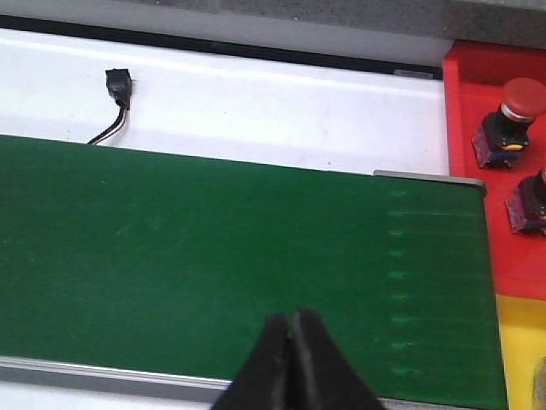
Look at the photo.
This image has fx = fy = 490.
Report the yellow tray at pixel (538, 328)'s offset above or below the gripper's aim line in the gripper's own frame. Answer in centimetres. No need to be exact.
The gripper should go 13 centimetres down.
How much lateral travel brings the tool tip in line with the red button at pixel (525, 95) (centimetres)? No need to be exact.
Around 17 centimetres to the right.
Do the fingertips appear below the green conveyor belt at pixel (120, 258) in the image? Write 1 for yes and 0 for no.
1.
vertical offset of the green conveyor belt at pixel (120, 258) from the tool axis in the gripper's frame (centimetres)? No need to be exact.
Move 6 centimetres down.
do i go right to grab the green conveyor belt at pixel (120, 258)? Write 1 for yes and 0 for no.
0
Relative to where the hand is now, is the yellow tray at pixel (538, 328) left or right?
Confirmed: right.
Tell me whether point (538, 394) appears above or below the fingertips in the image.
In the image, point (538, 394) is below the fingertips.
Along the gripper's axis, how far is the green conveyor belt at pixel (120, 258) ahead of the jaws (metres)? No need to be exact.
It's 0.17 metres.
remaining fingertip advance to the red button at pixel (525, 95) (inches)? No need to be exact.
The red button at pixel (525, 95): 11 inches.
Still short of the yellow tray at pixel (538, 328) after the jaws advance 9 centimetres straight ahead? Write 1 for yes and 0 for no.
1
